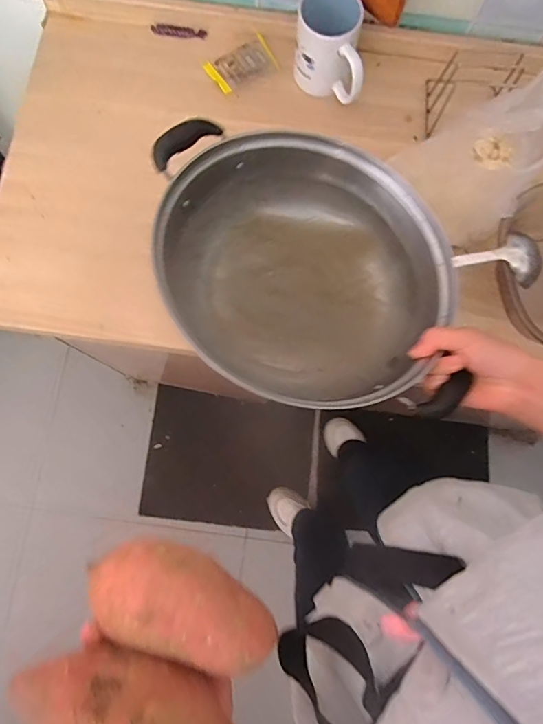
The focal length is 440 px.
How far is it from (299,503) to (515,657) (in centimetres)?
101.6

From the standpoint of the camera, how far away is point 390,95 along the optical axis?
2.119 ft

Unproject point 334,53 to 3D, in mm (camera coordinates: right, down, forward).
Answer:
(79, -387, 555)

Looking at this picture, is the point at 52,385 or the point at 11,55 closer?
the point at 11,55

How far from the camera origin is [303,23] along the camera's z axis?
53.7 cm

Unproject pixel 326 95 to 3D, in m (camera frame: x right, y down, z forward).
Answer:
(0.076, -0.374, 0.619)

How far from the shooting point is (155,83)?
62.3 cm

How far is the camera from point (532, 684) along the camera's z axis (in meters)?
0.163

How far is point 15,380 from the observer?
1434 mm

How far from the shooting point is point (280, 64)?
2.025 feet

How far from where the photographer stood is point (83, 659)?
0.930 feet

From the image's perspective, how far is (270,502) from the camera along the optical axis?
1.158 m

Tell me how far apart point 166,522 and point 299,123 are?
99.1cm

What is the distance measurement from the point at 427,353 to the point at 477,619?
22.1cm

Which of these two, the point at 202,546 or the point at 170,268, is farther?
the point at 202,546

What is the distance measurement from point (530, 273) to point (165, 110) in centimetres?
52.0

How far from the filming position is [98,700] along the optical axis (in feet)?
0.874

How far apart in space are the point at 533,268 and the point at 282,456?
834 millimetres

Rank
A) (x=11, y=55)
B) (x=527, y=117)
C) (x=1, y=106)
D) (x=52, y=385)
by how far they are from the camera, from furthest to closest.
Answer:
(x=52, y=385)
(x=1, y=106)
(x=11, y=55)
(x=527, y=117)

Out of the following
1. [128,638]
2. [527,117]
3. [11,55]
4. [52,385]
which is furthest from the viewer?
[52,385]

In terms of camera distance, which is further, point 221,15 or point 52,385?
point 52,385

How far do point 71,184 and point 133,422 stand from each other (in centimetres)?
76.6

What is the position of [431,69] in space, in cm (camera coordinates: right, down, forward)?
(22.2, -40.7, 61.5)
